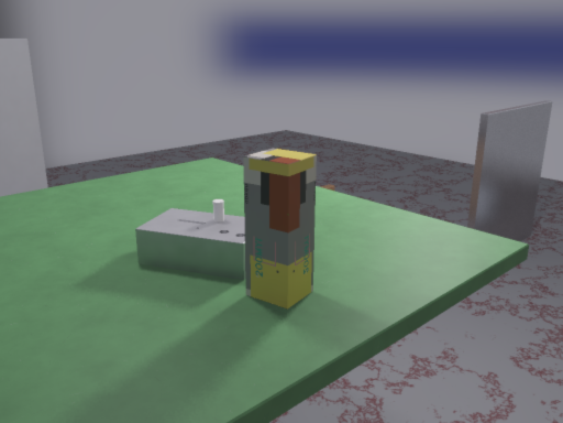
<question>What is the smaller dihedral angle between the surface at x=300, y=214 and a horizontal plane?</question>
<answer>Approx. 90°.</answer>
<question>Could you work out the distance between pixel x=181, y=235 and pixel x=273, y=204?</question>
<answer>Approx. 18.9 centimetres.</answer>
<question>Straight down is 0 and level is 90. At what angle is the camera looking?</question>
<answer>Approx. 72°.</answer>
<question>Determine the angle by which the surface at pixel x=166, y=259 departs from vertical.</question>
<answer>Approx. 0°.</answer>
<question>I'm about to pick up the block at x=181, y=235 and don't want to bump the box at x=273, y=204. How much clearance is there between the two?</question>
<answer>Approx. 3.1 centimetres.</answer>
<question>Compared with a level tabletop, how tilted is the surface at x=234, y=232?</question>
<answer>Approx. 2°.</answer>
